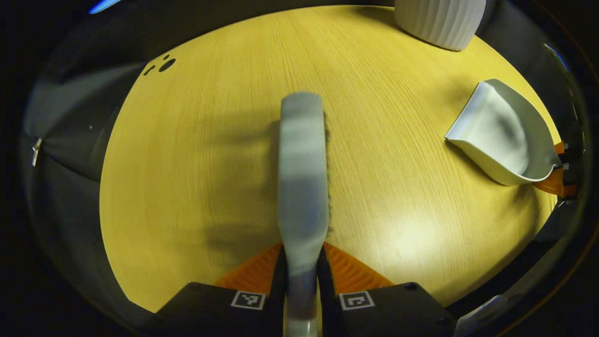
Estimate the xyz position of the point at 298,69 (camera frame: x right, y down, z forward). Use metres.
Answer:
(-0.001, -0.157, 0.233)

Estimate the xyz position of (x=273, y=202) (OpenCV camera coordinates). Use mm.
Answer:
(-25, 38, 182)

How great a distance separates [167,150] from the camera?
0.745 ft

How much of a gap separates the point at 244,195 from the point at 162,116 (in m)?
0.23

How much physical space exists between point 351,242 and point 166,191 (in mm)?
231

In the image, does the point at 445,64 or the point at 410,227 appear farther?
the point at 445,64

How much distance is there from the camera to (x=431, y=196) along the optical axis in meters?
0.16

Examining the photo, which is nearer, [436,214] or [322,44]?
[436,214]

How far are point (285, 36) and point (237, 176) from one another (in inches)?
11.58

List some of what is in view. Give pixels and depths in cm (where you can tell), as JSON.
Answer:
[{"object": "broom", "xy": [303, 180], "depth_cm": 11.8}, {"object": "dustpan", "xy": [504, 132]}, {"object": "bin", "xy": [436, 3]}]

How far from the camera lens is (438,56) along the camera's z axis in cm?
20.7

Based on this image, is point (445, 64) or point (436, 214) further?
point (445, 64)

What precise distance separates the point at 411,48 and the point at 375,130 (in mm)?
216

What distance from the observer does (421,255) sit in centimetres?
14.1

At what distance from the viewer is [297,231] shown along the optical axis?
0.358ft

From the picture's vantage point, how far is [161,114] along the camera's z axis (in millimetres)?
255

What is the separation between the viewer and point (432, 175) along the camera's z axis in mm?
165

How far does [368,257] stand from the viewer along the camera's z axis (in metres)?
0.15
